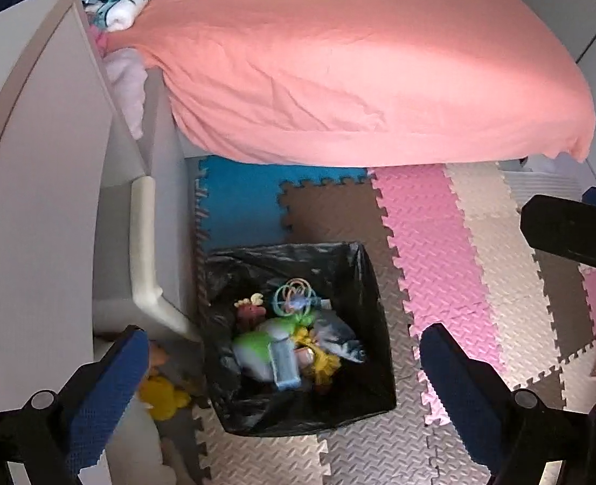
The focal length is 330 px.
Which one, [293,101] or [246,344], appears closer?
[246,344]

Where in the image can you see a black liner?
(374, 331)

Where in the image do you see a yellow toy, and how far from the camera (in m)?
(164,394), 0.679 m

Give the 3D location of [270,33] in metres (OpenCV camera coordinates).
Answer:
(-0.052, -0.428, 0.585)

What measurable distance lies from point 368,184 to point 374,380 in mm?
595

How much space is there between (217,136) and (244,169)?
23.7cm

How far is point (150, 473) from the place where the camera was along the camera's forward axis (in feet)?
1.61

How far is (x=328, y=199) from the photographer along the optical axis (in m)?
0.96

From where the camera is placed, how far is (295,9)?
0.62m

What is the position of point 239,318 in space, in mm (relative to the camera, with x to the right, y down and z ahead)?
(-131, 171, 729)

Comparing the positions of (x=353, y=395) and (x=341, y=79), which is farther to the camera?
(x=341, y=79)

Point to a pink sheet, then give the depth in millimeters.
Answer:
(367, 61), 642 millimeters

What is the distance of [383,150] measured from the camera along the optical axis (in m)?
0.90

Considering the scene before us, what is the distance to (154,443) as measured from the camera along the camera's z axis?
1.778 ft

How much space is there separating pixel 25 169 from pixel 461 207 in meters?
1.10

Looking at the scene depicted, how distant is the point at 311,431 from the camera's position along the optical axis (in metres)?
0.51

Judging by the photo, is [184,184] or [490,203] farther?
[490,203]

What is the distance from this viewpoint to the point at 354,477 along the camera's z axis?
2.167ft

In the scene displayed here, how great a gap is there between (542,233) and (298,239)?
32.10 inches

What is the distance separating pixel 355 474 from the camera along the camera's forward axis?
664mm
